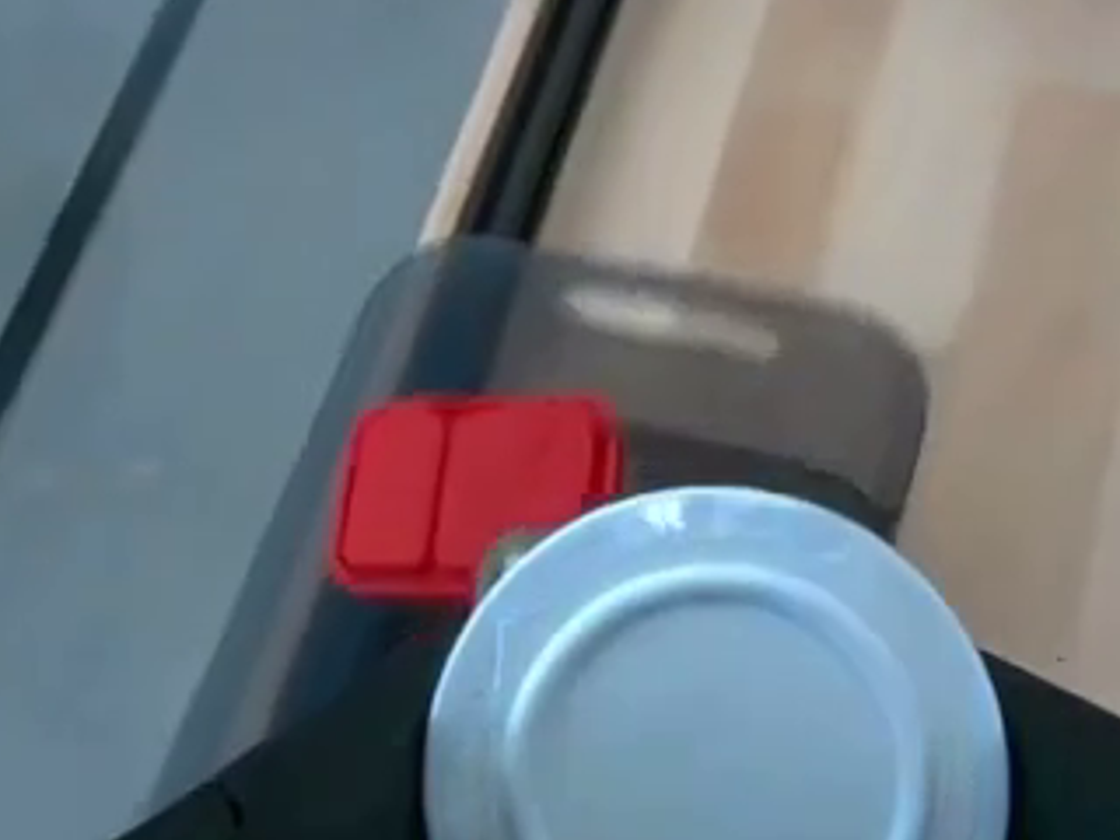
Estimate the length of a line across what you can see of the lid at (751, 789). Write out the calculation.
Physical size ≈ 4.5 cm
Endpoints: (425, 789), (1009, 789)
Size in pixels = 1009 − 425 = 584 px
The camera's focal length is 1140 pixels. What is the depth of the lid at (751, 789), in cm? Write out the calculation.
Distance = focal length × physical size ÷ size in pixels = 1140 × 4.5 ÷ 584 = 8.8 cm
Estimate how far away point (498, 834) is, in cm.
8.5
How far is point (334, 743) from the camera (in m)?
0.082
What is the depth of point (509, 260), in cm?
28.8
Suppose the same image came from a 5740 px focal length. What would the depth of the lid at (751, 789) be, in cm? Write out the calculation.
Distance = focal length × physical size ÷ size in pixels = 5740 × 4.5 ÷ 584 = 44.2 cm
